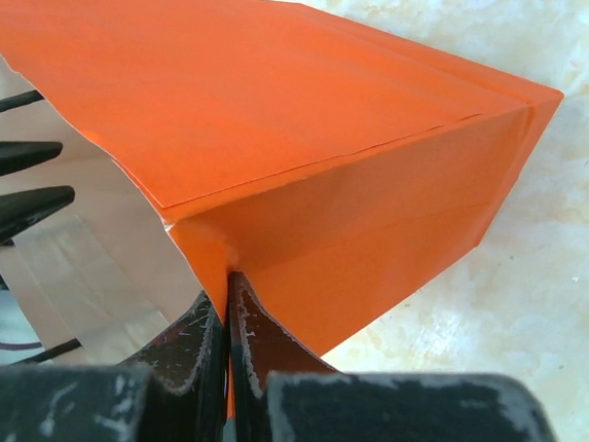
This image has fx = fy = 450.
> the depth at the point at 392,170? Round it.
Around 16 centimeters.
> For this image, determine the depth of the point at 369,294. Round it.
The point at 369,294 sits about 21 centimeters away.
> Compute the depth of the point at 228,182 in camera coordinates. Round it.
That's 11 centimeters.
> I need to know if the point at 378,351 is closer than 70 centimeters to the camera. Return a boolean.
True
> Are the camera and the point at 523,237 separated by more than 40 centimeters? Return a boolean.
False
